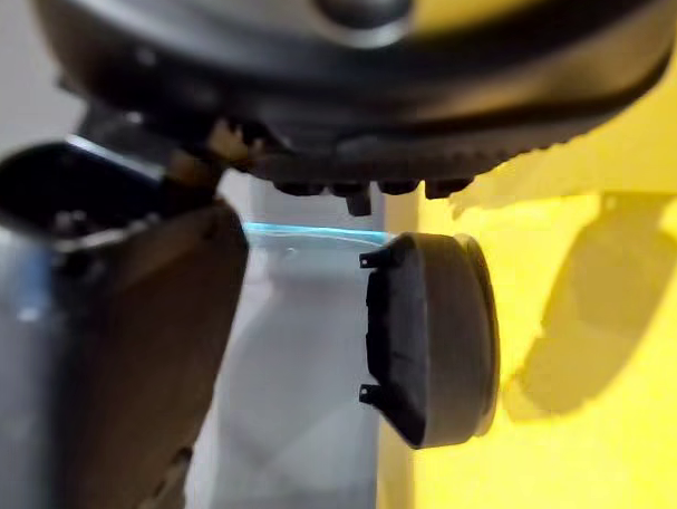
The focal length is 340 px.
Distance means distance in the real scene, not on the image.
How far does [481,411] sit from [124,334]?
0.202 meters

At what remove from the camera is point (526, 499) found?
168mm

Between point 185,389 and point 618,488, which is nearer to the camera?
point 185,389

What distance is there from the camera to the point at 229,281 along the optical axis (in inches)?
2.81

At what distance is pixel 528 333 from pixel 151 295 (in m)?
0.183

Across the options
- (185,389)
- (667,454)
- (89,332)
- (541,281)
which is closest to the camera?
(89,332)

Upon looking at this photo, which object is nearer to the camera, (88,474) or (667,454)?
(88,474)

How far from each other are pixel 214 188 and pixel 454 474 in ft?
0.903

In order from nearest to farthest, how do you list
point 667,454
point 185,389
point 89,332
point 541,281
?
point 89,332, point 185,389, point 667,454, point 541,281

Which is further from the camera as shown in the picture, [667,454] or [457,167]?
[667,454]

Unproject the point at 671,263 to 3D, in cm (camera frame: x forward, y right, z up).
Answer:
(10.8, 11.0, -0.3)

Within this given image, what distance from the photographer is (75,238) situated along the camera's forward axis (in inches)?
1.62

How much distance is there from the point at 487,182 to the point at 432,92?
201mm

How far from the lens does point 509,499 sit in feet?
0.595

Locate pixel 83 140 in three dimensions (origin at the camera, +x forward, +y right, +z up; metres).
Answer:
(0.050, -0.037, 0.017)

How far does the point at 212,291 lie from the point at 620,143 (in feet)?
0.515

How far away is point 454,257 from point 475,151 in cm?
14.8

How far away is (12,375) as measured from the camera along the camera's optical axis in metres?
0.042

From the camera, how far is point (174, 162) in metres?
0.052

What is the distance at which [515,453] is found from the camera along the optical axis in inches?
7.04

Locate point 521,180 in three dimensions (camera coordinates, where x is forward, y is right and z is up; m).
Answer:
(0.192, 0.105, 0.042)

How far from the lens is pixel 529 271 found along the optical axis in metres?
0.179

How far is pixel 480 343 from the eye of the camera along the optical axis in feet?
0.637
